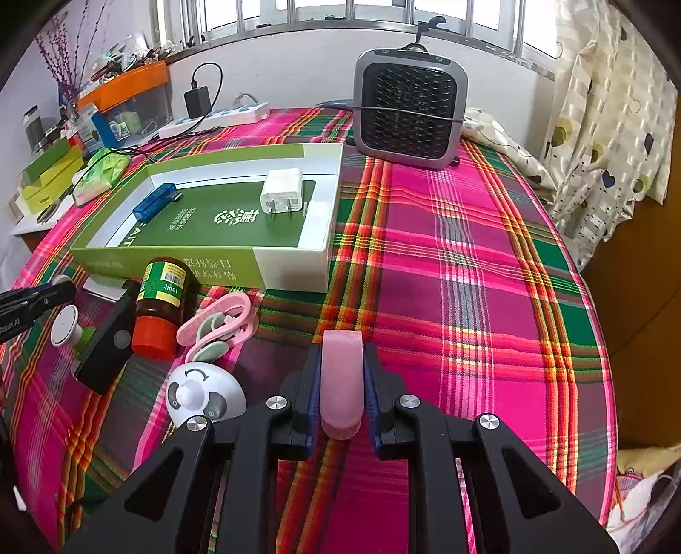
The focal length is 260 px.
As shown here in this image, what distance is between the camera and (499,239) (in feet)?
0.618

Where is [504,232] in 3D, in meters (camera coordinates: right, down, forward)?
(0.147, -0.048, 0.196)

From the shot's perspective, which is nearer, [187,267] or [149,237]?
[187,267]

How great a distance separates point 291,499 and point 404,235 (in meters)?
0.180

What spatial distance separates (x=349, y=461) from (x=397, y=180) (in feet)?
0.769

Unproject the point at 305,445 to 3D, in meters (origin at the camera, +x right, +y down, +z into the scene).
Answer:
(-0.010, 0.046, 0.065)

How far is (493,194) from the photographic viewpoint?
0.240 meters

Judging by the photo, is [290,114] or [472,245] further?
[290,114]

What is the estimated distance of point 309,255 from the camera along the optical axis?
13.1 centimetres

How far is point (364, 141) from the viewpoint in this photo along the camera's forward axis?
252 millimetres

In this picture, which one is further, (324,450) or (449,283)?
(449,283)

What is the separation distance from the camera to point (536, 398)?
0.107 metres

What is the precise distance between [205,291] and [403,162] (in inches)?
9.27

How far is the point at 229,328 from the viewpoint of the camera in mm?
120

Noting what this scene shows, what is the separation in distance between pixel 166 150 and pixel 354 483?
535mm

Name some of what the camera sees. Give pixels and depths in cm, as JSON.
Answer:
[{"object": "brown bottle", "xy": [162, 298], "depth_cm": 11.8}, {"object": "plaid-covered table", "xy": [468, 264], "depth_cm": 16.9}]

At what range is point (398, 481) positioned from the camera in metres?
0.090

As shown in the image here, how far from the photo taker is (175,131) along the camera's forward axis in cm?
40.0
